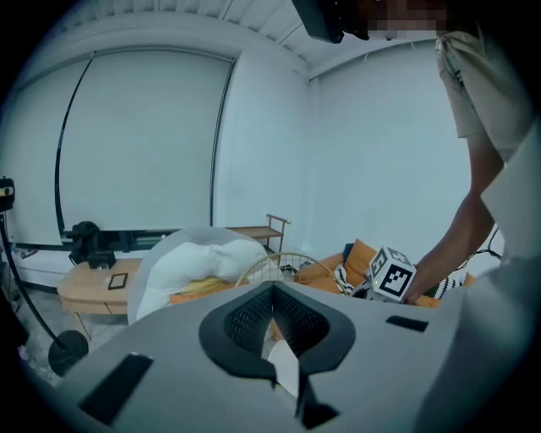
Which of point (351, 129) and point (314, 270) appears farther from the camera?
point (351, 129)

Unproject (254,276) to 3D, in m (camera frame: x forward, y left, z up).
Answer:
(0.693, 0.090, -0.352)

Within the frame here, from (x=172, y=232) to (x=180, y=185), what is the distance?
0.471 metres

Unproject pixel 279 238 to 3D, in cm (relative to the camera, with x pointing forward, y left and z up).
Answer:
(154.8, -11.0, -26.9)

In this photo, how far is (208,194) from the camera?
1220 mm

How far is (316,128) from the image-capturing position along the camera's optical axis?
1.453 m

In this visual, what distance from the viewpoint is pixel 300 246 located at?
178.2cm

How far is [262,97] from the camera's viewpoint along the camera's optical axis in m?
1.101

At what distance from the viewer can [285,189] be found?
1.489 metres

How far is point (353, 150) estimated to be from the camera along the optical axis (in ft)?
3.684

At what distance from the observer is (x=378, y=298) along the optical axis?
172 mm

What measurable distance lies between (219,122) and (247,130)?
1.049 ft

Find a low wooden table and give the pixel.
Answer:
(93, 287)

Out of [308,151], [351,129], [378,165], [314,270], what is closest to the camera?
[314,270]

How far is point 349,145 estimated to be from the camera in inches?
45.28

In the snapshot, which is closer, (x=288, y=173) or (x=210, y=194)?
(x=210, y=194)

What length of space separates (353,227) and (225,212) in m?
1.305

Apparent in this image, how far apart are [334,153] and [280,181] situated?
2.377ft
